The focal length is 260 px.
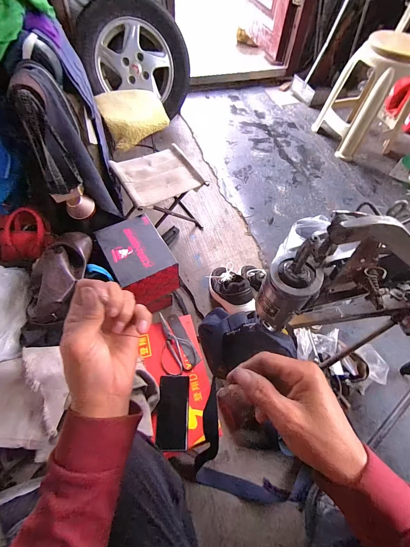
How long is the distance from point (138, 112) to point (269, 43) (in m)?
1.233

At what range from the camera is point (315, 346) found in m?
0.757

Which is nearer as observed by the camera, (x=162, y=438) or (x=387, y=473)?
(x=387, y=473)

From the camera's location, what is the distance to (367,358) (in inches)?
30.68

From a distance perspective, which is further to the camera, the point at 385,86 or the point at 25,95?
the point at 385,86

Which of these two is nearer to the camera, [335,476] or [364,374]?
[335,476]

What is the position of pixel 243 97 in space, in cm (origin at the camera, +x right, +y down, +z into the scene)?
(22.5, -102.4, 153.1)

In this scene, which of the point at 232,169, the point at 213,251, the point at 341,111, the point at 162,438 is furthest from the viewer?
the point at 341,111

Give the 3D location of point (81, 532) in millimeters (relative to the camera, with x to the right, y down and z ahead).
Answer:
(-112, 234, 239)

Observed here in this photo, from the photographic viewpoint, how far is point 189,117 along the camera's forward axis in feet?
4.645

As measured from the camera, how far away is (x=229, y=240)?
1.037m

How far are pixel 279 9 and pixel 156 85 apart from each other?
0.934 m

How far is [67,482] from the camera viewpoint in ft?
0.773

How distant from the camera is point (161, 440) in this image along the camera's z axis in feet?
2.172

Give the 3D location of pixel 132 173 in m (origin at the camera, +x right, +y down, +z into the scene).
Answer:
(-0.235, -0.327, 0.860)

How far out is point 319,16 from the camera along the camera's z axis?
1399 mm

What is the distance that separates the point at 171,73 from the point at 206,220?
0.693 m

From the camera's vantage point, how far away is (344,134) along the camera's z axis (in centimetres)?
128.3

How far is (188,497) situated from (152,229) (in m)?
0.663

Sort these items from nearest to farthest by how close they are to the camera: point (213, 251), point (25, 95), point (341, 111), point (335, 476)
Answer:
point (335, 476) < point (25, 95) < point (213, 251) < point (341, 111)

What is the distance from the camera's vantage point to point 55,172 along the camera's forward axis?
60.7 cm

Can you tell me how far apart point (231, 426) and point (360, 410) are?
376mm

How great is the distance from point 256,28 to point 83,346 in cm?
222.3
